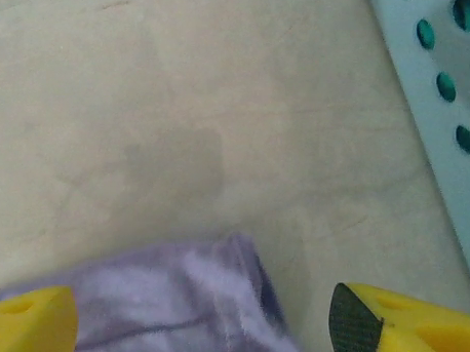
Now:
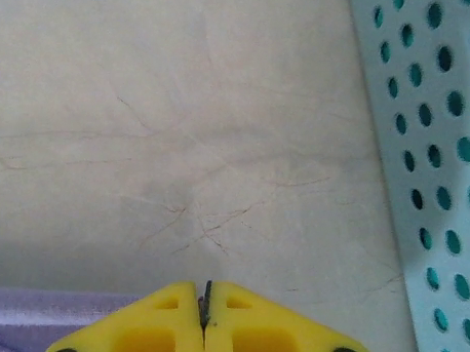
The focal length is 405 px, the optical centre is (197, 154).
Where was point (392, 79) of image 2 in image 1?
[441, 74]
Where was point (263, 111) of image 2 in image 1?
[261, 146]
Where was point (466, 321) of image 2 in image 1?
out of view
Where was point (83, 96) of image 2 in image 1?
[13, 184]
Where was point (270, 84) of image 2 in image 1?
[264, 106]
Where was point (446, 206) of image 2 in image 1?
out of view
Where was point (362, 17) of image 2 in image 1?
out of view
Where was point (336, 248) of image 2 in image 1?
hidden
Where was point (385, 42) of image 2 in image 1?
[423, 21]
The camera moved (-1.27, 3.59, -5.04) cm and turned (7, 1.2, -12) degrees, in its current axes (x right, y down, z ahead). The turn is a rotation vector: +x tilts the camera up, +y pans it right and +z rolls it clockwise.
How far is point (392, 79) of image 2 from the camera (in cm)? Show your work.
Same point in image 1: (441, 74)
Lens distortion: small
Corrected for the turn = (441, 74) rotated by (-7, -1.2, 12) degrees = (433, 175)
Shift in y = 175 − 79 = 96 px
Pixels from centre = 175 − 154 = 21 px
Depth = (focal length × move down − pixels from centre × move ahead) / shift = (405 × 3.59 − 21 × (-5.04)) / 96 = (1453.95 − (-105.84)) / 96 = 1559.79 / 96 = 16.2 cm
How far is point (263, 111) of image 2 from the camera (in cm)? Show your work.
Same point in image 1: (261, 146)
Lens distortion: small
Corrected for the turn = (261, 146) rotated by (-7, -1.2, 12) degrees = (248, 208)
Shift in y = 208 − 111 = 97 px
Pixels from centre = 208 − 154 = 54 px
Depth = (focal length × move down − pixels from centre × move ahead) / shift = (405 × 3.59 − 54 × (-5.04)) / 97 = (1453.95 − (-272.16)) / 97 = 1726.11 / 97 = 17.8 cm
